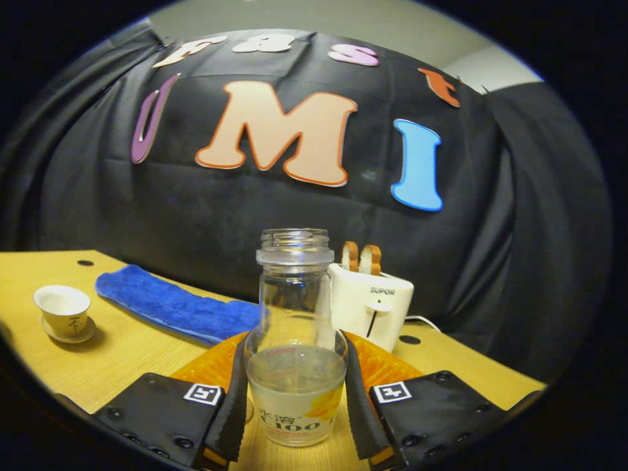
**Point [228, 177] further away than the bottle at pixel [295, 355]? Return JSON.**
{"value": true}

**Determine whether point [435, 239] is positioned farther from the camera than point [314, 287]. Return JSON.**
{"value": true}

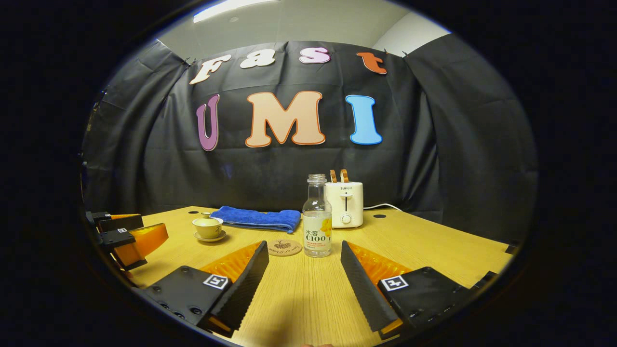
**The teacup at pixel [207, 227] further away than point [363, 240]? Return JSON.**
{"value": false}

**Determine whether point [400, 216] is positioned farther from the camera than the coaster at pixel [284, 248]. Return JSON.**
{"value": true}

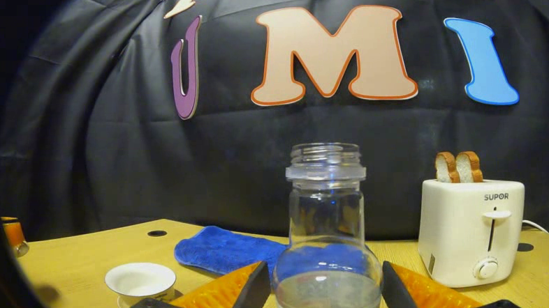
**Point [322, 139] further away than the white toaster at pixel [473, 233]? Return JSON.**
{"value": true}

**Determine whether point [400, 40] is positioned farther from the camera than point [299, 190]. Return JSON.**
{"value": true}

